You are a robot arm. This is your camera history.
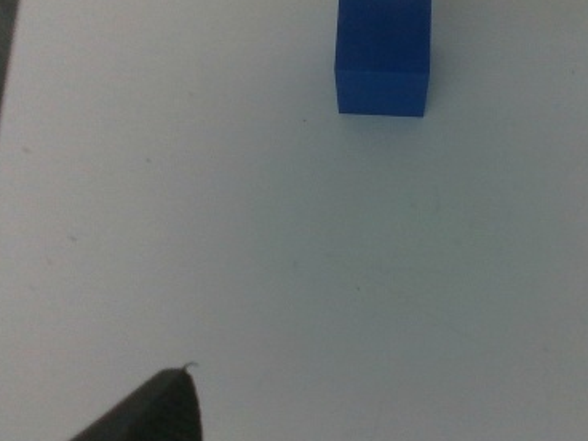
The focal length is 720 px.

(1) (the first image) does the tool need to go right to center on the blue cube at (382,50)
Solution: No.
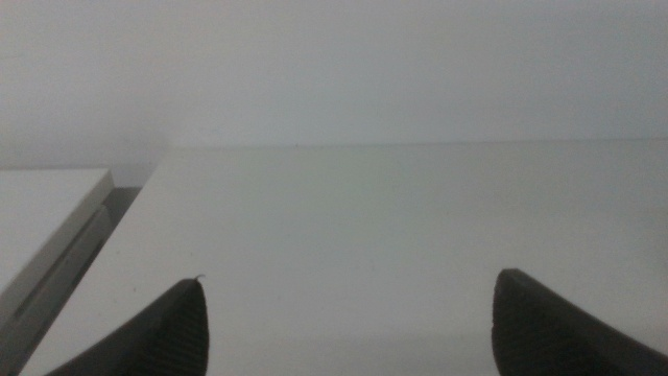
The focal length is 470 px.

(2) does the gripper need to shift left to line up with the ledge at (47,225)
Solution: Yes.
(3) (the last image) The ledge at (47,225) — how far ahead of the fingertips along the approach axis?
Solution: 323 millimeters in the pointing direction.
